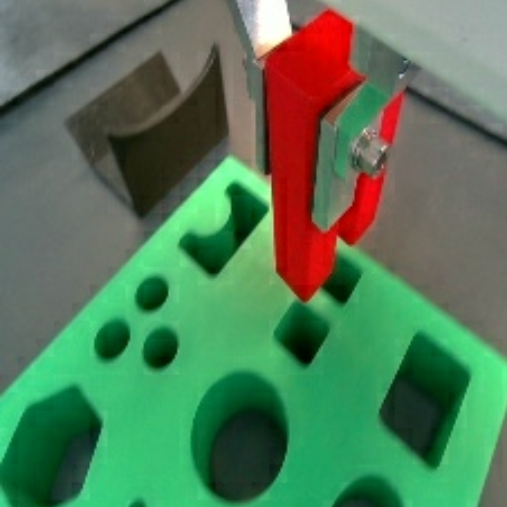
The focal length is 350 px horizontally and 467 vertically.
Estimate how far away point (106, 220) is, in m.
0.327
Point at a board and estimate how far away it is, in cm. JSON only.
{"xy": [135, 413], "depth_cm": 19.5}
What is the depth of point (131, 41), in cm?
47.5
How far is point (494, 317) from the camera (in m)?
0.270
